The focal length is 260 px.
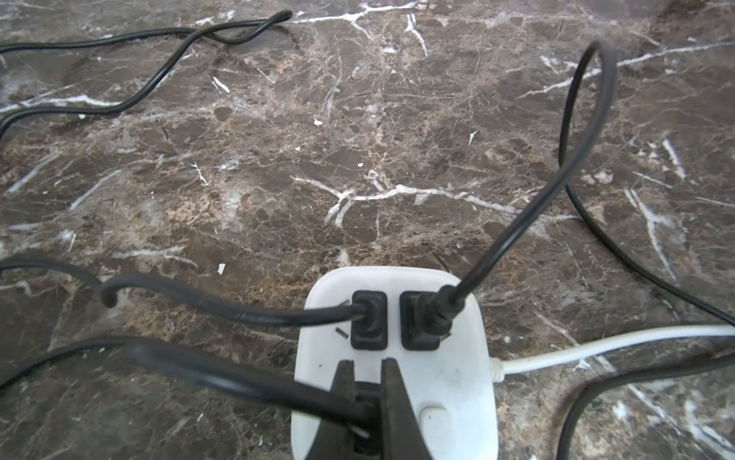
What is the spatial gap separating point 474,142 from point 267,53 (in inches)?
8.71

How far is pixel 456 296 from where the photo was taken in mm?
92

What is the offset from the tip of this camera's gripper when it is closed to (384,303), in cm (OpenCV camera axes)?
(1.0, -1.7, 2.9)

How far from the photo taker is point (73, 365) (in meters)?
0.151

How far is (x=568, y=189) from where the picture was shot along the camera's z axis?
7.93 inches

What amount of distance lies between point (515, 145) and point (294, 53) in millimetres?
229

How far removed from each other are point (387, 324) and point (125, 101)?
0.948ft

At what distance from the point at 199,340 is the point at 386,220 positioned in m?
0.142

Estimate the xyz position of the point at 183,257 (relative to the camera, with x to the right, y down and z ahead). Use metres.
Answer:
(-0.125, 0.018, 0.178)

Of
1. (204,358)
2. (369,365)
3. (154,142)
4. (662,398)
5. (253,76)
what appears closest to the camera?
(204,358)

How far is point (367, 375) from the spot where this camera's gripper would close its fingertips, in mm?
25

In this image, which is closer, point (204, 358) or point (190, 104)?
point (204, 358)

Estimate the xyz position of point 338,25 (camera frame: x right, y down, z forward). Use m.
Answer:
(-0.028, -0.211, 0.283)

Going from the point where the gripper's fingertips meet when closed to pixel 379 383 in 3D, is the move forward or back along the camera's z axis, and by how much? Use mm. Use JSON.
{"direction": "forward", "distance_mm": 24}

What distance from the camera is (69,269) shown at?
17.3 centimetres

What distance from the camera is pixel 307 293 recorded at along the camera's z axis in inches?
6.70

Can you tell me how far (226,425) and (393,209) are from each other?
0.530 ft

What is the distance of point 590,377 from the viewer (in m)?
0.154

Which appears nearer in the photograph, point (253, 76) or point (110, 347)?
point (110, 347)

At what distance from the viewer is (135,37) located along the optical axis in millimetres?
266

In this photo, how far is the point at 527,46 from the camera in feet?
0.905

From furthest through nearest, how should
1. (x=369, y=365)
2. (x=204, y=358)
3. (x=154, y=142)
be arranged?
(x=154, y=142)
(x=369, y=365)
(x=204, y=358)

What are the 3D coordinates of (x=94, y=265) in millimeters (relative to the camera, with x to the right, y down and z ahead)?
(-183, 23, 174)

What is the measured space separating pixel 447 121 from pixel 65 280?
306mm

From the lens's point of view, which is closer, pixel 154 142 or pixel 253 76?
pixel 154 142

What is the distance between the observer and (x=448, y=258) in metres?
0.182

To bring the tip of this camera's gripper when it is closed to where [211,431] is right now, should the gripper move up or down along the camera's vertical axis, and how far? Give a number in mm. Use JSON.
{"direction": "down", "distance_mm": 53}
